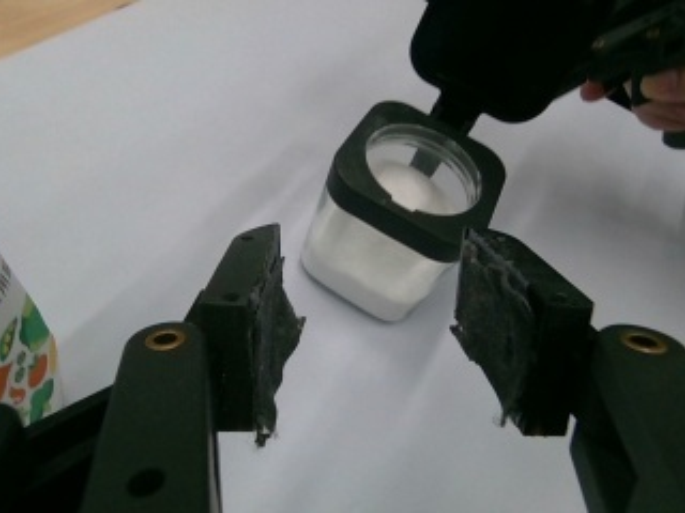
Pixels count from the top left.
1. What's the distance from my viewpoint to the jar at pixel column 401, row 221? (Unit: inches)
Approx. 7.6 in.
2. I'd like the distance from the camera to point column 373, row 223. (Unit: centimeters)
Approx. 20.0 cm.
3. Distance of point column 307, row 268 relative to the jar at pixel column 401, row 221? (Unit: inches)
Approx. 3.0 in.
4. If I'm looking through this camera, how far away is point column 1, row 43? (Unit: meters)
Approx. 0.328 m.
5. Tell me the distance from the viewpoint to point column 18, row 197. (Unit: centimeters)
Approx. 24.0 cm.
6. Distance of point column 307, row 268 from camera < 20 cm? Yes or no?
No.
